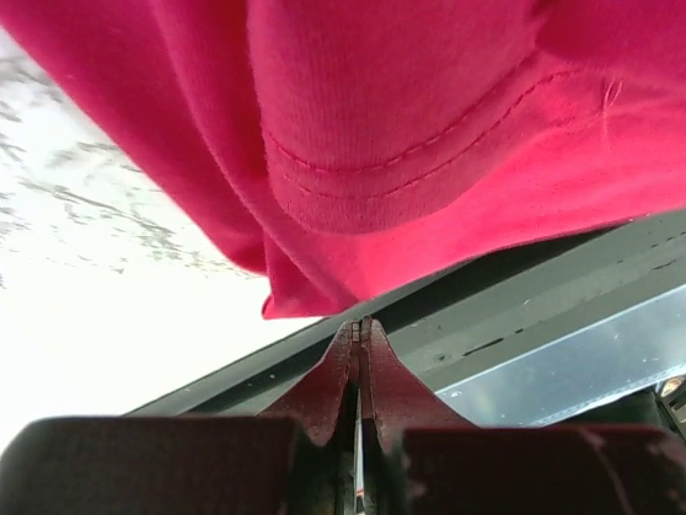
**What is the depth value of point (685, 286), in inches?**
10.9in

**Give me the depth of point (111, 414). (Unit: inches)**
8.5in

**Depth to point (475, 209), please. (Unit: inches)**
4.9in

**Give me the range from the camera to point (154, 398). (Unit: inches)**
8.3in

**Please report the distance between the lens and point (122, 5). (Unit: inches)**
2.7in

**i need the depth for point (229, 127)
(Unit: inches)**
3.0in

